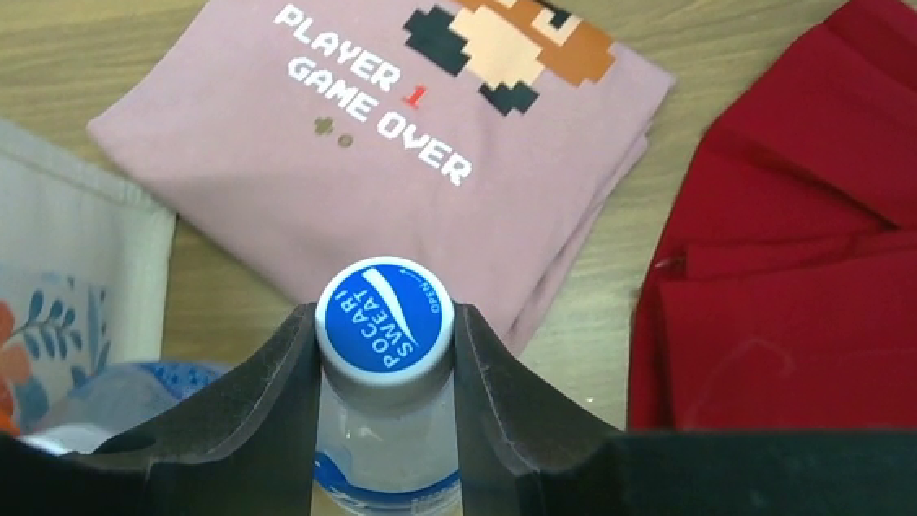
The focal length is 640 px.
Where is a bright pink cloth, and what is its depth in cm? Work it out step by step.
Pixel: (477, 147)
Edges: (201, 14), (579, 246)
Size in pixels = √((579 − 201)² + (246 − 14)²) = 444 px
Physical size ≈ 24.4 cm
Depth = focal length × physical size ÷ size in pixels = 640 × 24.4 ÷ 444 = 35.2 cm
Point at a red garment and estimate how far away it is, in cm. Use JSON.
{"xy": [784, 314], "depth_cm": 30.3}
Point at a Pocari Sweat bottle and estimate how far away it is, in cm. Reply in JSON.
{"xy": [386, 440], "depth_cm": 15.7}
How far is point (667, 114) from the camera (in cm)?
35.7
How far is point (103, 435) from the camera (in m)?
0.150
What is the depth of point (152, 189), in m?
0.333
